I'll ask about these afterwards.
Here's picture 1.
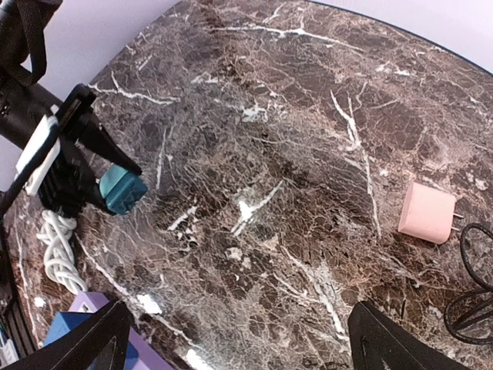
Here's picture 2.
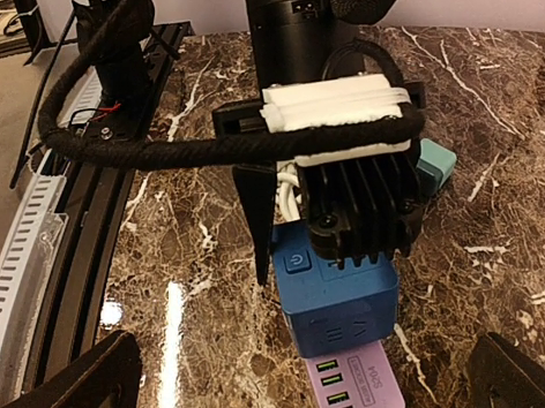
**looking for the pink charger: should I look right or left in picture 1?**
Right

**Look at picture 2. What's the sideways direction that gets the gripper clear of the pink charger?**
Left

